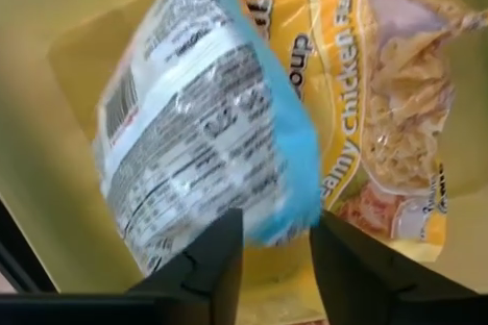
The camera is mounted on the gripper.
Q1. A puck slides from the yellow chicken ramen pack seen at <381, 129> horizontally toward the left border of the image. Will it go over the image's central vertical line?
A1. yes

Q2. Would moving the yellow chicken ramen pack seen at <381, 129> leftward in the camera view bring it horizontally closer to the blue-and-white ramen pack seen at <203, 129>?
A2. yes

